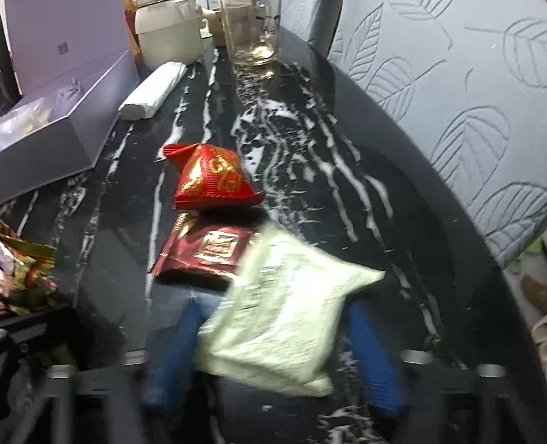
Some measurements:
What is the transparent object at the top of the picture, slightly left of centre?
A clear glass
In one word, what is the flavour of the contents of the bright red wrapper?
Unknown
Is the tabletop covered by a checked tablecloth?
No, the tabletop is bare and black with white streaks.
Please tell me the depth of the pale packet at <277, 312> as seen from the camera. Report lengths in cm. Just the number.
11.8
